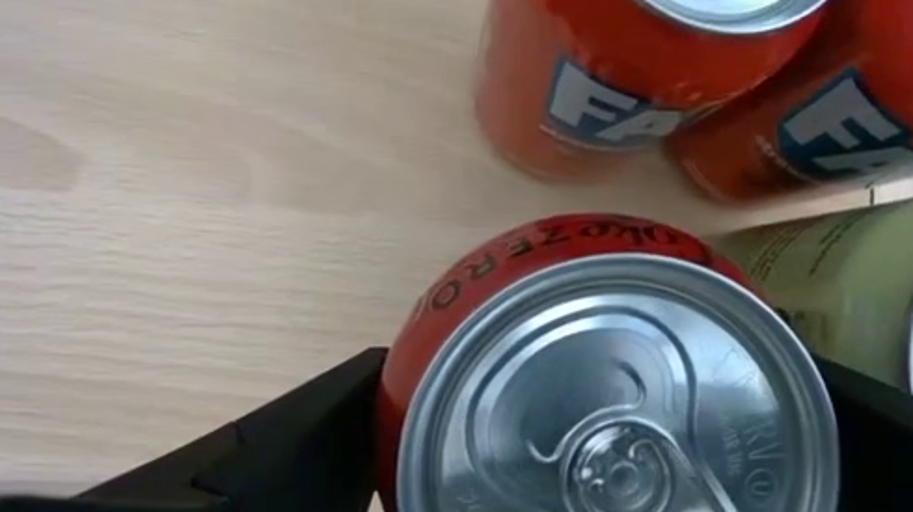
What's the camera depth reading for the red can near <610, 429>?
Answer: about 0.076 metres
